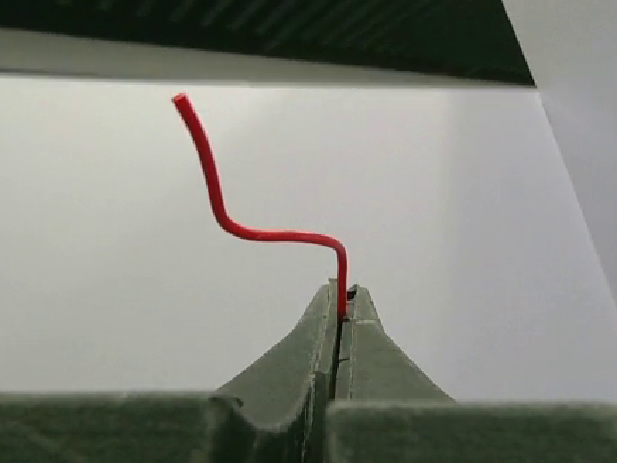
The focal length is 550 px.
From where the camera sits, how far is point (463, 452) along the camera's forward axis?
0.103 ft

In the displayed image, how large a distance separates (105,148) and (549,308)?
51.5 cm

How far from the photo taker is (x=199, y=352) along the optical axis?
1.207 ft

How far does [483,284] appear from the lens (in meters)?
0.568

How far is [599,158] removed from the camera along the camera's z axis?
0.702 metres

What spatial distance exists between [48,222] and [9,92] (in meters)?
0.084

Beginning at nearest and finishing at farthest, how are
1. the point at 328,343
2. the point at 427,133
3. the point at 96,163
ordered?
the point at 328,343 → the point at 96,163 → the point at 427,133

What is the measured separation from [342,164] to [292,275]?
0.124 metres

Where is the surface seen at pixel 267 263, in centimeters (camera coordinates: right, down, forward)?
(-3.0, 2.4, 42.0)

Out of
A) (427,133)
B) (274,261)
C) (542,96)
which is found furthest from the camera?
(542,96)

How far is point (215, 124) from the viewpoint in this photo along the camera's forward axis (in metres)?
0.431

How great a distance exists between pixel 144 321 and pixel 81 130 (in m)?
0.129

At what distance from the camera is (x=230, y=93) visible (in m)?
0.449

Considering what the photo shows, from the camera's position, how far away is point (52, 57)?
1.228 meters

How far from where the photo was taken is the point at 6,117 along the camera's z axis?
0.345 m

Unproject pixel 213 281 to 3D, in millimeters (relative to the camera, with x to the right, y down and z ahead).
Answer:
(-64, 34, 389)

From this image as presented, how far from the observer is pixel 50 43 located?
1232mm

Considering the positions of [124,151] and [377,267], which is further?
[377,267]

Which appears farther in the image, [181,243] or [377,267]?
[377,267]

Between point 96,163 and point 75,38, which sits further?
point 75,38

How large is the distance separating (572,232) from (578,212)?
4.5 centimetres

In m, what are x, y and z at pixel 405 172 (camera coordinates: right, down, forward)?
(0.098, -0.058, 0.547)

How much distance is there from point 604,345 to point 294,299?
0.492 m
